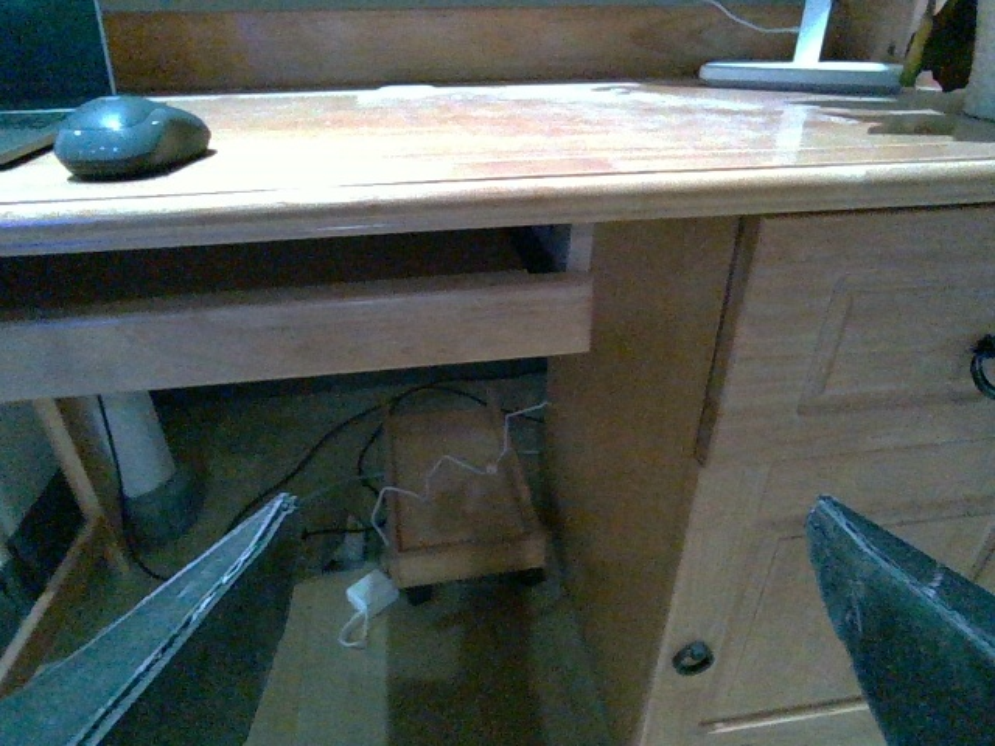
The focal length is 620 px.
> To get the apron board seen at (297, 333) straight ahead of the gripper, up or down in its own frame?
down
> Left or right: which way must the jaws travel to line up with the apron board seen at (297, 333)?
left
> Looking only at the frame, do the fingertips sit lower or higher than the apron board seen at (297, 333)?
lower
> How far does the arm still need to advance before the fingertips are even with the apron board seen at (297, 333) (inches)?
8.6 inches
